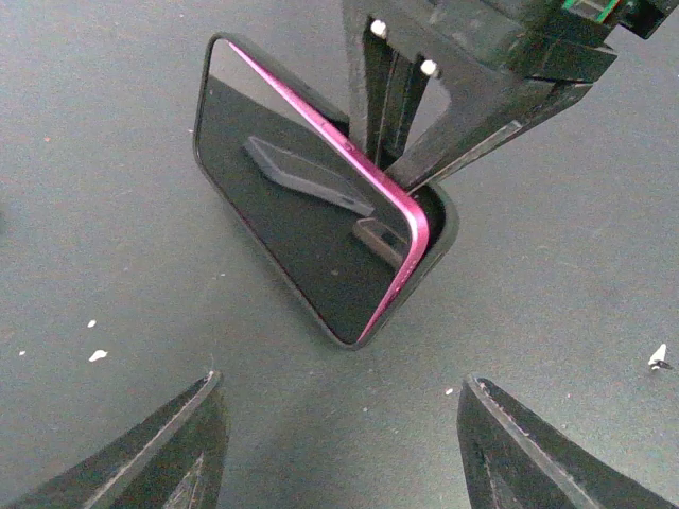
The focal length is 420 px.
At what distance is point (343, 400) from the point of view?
0.173m

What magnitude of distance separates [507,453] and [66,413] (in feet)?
0.588

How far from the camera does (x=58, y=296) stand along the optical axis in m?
0.204

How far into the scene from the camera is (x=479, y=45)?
0.278 ft

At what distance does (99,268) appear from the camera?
21.2cm

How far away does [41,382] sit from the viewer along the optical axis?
18.0 cm

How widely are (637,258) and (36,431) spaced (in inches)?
11.26

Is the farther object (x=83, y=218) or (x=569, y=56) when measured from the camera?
(x=83, y=218)

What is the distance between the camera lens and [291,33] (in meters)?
0.329

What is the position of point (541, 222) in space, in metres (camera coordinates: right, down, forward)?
(0.107, -0.019, 0.221)

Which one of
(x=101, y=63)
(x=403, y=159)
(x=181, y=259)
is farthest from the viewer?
(x=101, y=63)

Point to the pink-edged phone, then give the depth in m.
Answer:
(309,239), 0.173 m

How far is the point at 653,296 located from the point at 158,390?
0.231m

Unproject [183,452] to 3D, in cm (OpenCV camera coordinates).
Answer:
(-2.8, 3.5, 7.4)

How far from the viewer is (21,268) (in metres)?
0.213

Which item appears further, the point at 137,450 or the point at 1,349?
the point at 1,349

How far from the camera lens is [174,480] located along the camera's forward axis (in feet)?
0.235

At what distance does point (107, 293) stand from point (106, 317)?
1.4 cm
